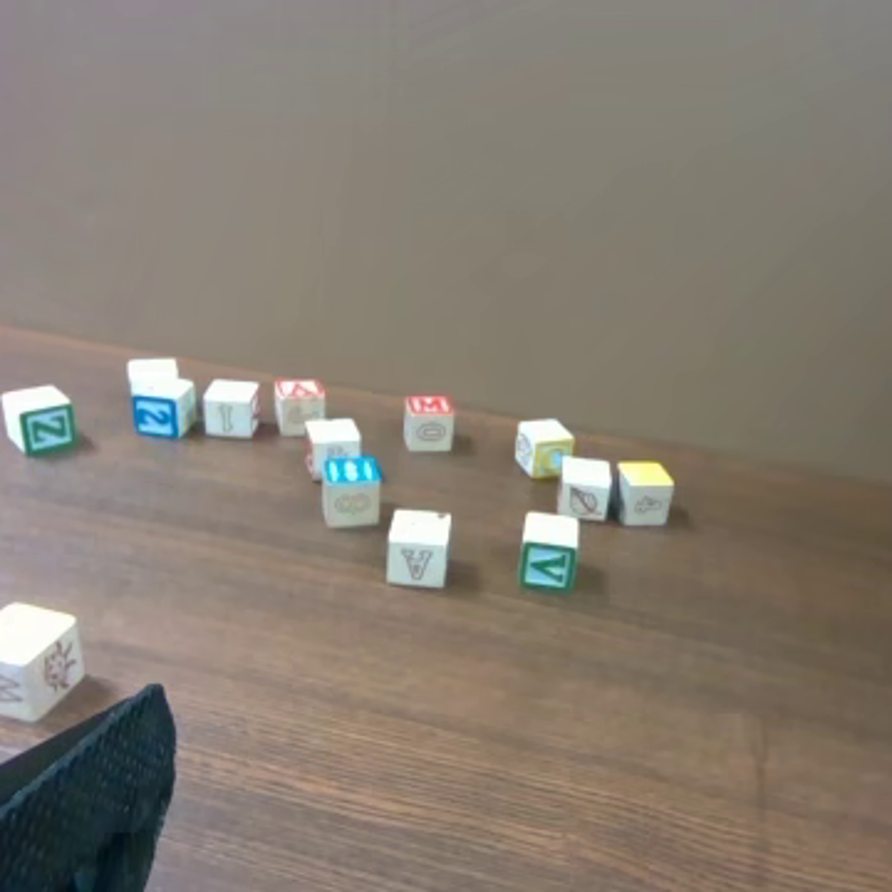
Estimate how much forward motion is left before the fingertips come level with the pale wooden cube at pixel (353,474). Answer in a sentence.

For the fingertips to be even with the pale wooden cube at pixel (353,474), the arm must advance 0.346 metres.

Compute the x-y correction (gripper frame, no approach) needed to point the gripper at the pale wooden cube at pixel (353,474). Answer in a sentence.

Aligning the claw with the pale wooden cube at pixel (353,474) in the gripper's frame takes 0.124 metres left and 0.140 metres down.

